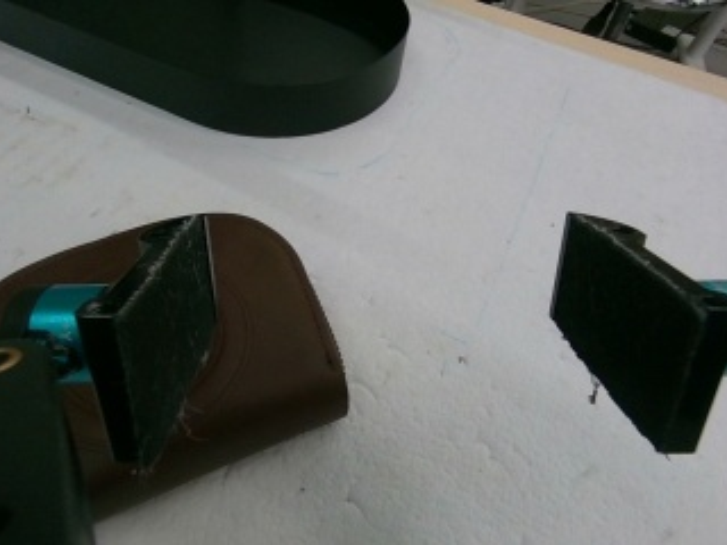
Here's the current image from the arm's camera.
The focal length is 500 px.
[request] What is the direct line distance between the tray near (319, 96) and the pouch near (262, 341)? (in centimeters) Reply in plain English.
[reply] Taking depth into account, the tray near (319, 96) and the pouch near (262, 341) are 13.8 cm apart.
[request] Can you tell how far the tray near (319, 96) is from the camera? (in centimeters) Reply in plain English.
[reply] The distance from the camera to the tray near (319, 96) is 23.5 cm.
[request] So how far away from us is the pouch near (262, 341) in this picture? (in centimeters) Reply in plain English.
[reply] From the viewpoint of this photo, the pouch near (262, 341) is 14.6 cm away.
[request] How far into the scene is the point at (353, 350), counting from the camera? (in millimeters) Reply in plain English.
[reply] The z-distance from the camera to the point at (353, 350) is 178 mm.
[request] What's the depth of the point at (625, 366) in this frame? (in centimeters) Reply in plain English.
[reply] In camera coordinates, the point at (625, 366) has a depth of 8.8 cm.
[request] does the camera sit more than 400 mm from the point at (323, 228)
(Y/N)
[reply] N.
